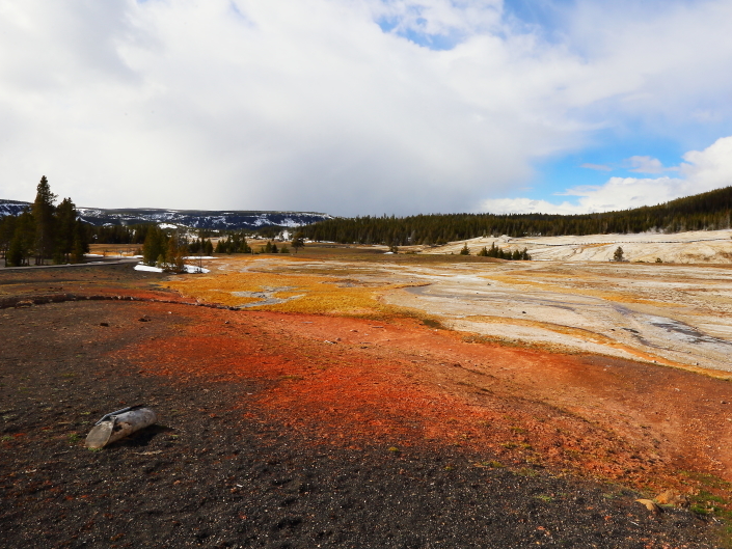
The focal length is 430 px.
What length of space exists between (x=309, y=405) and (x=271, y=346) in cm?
834

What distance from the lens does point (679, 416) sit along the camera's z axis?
40.5 feet

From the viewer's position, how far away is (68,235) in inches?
3384

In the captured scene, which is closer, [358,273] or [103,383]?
[103,383]

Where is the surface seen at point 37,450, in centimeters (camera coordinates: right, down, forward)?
(-569, 308, 845)

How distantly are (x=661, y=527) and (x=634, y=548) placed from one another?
107 cm

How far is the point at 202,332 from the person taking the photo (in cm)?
2220

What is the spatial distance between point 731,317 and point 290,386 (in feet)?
107

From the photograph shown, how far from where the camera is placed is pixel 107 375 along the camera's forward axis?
549 inches

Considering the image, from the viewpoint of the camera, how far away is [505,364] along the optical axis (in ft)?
59.9

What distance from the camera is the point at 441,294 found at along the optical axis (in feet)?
142

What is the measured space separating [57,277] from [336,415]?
57988 mm

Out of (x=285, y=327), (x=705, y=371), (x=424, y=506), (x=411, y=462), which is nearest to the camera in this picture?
(x=424, y=506)

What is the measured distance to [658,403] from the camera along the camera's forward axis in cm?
1346

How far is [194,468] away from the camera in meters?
8.15

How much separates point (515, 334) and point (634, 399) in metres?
10.6

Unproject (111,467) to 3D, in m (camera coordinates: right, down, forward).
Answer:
(-4.23, 3.25, 8.00)

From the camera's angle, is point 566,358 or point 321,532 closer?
point 321,532

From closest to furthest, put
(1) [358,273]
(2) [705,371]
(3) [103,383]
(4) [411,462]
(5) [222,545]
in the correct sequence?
(5) [222,545]
(4) [411,462]
(3) [103,383]
(2) [705,371]
(1) [358,273]

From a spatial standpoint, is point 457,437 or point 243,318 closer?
point 457,437

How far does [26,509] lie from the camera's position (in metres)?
6.70

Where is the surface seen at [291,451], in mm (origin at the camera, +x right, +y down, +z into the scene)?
(-1442, 3585, 9145)

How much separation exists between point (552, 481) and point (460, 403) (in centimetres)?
451
